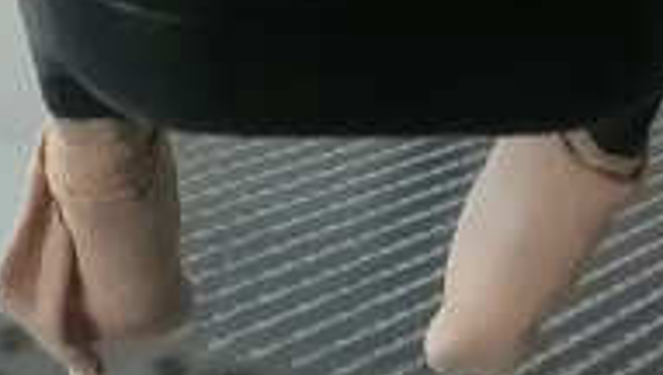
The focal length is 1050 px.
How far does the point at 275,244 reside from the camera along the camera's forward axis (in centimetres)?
55.3

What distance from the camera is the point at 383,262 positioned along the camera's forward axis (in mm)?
560

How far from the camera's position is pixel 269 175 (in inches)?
23.71

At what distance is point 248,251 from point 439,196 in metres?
0.136

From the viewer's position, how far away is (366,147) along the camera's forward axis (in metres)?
0.647

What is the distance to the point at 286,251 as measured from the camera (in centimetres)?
54.9

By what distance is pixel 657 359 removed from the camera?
54.5 cm

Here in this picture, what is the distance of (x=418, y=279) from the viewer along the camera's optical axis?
1.816 feet

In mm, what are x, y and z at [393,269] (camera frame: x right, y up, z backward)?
(33, -43, -556)

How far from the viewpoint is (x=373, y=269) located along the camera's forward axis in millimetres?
552

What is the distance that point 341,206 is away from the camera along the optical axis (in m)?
0.593

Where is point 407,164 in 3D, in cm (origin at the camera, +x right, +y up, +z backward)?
(4.6, 1.4, -64.3)

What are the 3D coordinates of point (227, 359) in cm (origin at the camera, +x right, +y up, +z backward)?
(-4.7, -7.8, -47.5)

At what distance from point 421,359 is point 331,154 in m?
0.169
